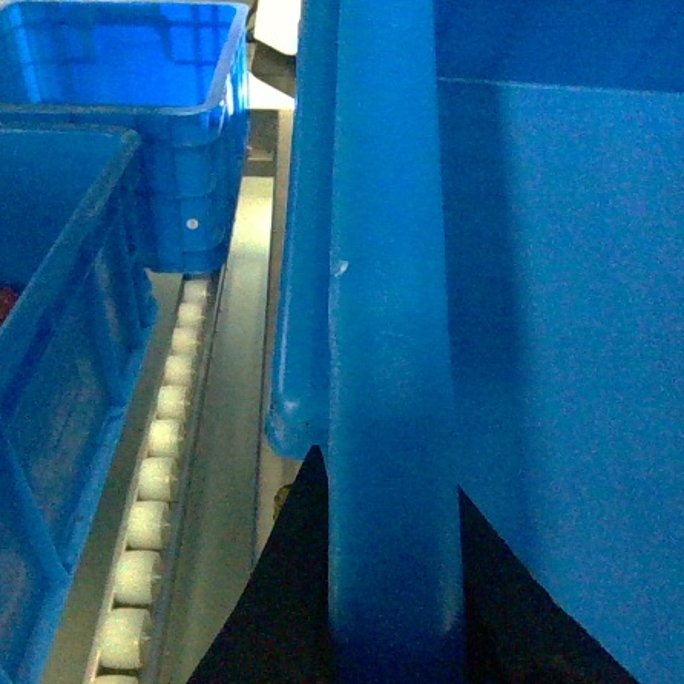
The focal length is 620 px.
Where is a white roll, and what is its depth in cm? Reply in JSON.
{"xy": [140, 568], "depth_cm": 37.3}
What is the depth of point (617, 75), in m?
0.307
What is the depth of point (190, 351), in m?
0.530
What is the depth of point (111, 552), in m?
0.390
